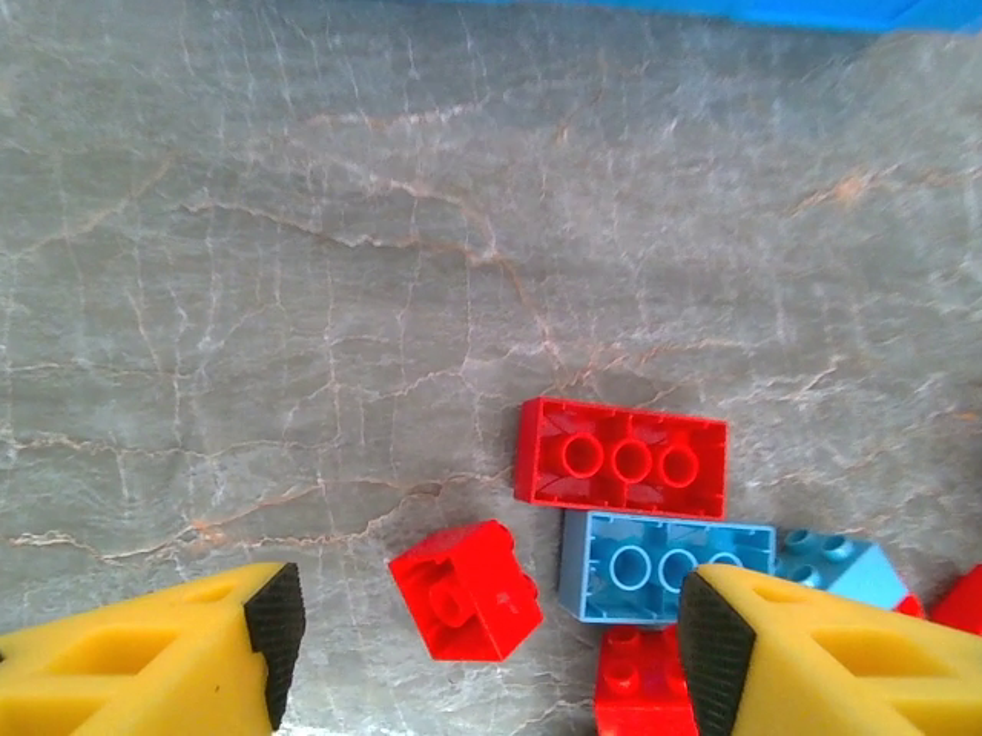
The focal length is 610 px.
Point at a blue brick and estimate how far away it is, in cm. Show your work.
Pixel: (625, 566)
Opposite edges: (663, 623), (671, 519)
Span in pixels = √((671 - 663)² + (623 - 519)²) = 104 px
Physical span ≈ 3.0 cm
Depth = focal length × physical span / span in pixels = 610 × 3.0 / 104 = 17.6 cm
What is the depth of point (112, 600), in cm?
16.8
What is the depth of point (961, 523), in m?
0.23
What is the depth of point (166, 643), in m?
0.07
